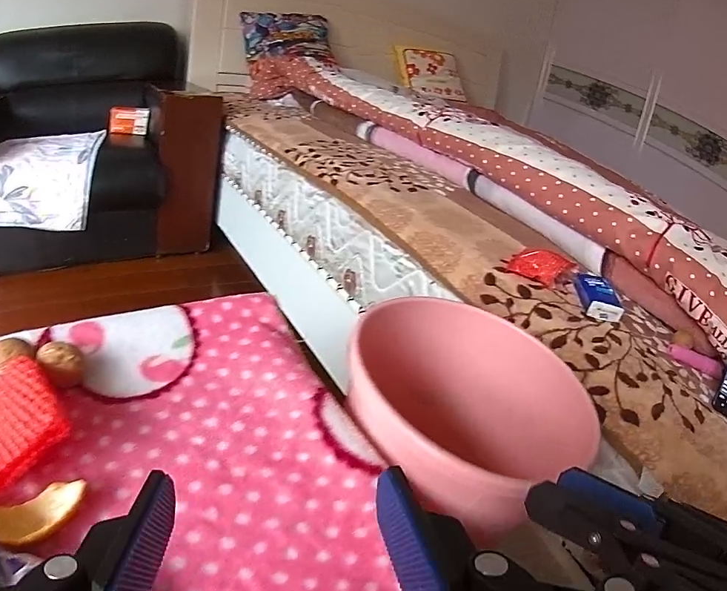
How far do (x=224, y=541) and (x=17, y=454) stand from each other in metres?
0.12

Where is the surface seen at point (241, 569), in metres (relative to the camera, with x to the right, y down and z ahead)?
(-0.059, 0.141, 0.200)

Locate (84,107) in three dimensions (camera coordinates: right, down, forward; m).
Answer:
(-0.941, -0.717, 1.315)

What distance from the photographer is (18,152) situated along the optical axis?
40.69 inches

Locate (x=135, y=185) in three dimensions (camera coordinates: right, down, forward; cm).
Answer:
(-64.4, -34.4, 119.3)

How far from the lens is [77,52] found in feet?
4.24

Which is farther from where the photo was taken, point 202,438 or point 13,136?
point 13,136

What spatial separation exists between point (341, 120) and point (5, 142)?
108.3 centimetres

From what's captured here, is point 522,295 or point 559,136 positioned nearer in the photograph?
point 522,295

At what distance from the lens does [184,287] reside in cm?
129.3

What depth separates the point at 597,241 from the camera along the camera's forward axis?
67.2 cm

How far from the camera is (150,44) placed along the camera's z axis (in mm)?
1456

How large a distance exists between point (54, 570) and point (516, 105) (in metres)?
3.23

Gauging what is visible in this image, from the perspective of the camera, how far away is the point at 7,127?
115.5cm

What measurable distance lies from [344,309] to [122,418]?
2.095ft

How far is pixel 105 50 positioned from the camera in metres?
1.35

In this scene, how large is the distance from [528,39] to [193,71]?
2.14 m

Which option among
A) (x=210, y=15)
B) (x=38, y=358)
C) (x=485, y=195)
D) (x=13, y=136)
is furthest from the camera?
(x=210, y=15)

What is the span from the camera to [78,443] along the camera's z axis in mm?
232

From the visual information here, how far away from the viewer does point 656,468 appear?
0.38 meters

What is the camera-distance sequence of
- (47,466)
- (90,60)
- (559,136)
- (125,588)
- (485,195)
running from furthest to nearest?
(559,136) → (90,60) → (485,195) → (47,466) → (125,588)

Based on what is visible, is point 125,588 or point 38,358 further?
point 38,358

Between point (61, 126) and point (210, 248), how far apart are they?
2.370ft
